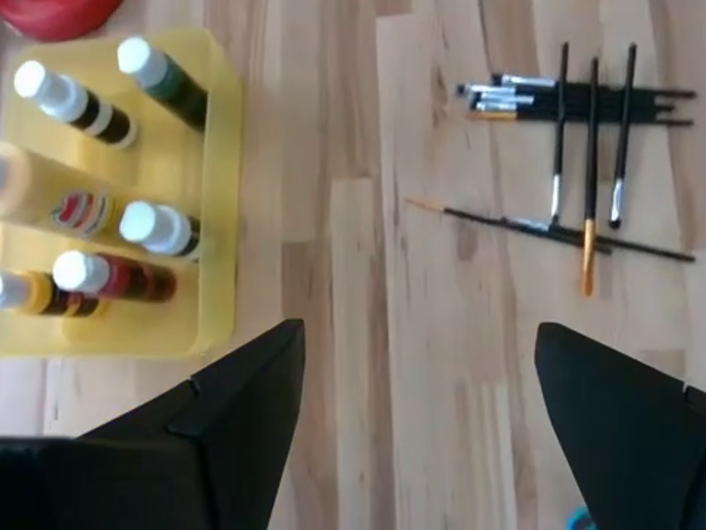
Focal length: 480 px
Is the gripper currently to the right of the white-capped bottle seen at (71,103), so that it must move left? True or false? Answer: true
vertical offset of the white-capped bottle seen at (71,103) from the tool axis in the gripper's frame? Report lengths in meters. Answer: It's 0.051 m up in the gripper's frame.
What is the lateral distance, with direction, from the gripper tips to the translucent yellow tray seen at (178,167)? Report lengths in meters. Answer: About 0.192 m left, I think.
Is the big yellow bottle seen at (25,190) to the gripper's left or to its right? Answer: Left!
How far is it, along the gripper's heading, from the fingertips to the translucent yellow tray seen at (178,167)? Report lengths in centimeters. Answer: I'd say 33.5 cm.
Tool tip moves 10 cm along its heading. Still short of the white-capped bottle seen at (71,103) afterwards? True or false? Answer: true
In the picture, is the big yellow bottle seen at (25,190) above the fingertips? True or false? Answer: True.
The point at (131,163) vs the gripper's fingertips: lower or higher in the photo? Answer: In the photo, the point at (131,163) appears higher than the gripper's fingertips.
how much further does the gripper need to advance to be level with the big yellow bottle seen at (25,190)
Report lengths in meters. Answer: Looks like 0.192 m.
